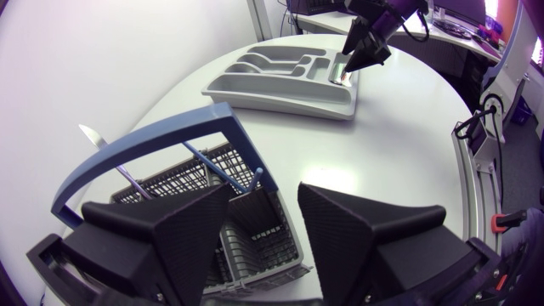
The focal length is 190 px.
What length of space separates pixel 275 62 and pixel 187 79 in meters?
0.37

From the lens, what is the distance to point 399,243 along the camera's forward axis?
0.04 m

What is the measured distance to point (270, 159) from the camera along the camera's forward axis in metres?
0.34

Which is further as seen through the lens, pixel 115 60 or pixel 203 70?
pixel 203 70

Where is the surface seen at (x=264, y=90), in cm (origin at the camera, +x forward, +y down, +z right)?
(47.5, -12.1, 0.2)

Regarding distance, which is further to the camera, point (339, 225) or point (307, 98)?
point (307, 98)

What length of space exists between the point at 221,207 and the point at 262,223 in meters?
0.14

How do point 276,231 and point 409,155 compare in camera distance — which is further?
point 409,155

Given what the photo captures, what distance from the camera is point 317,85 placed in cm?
39.8

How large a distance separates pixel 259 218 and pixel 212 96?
34.4 cm

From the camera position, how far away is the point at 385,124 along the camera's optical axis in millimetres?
327

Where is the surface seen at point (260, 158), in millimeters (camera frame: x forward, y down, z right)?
(131, 14, -2)

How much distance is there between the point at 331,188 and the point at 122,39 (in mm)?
718

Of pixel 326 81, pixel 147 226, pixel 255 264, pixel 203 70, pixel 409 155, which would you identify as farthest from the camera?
pixel 203 70

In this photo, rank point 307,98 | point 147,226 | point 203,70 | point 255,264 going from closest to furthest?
point 147,226
point 255,264
point 307,98
point 203,70

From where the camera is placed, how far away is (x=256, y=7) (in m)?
0.71

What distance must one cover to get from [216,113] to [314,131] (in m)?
0.28

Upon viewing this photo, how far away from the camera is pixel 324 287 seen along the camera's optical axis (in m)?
0.07

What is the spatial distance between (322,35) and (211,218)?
0.85 m

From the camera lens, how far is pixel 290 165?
1.050ft

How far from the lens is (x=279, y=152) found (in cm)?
34.3

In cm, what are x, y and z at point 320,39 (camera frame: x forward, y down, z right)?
(68.6, -40.3, 22.8)

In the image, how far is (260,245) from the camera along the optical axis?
22.8 cm
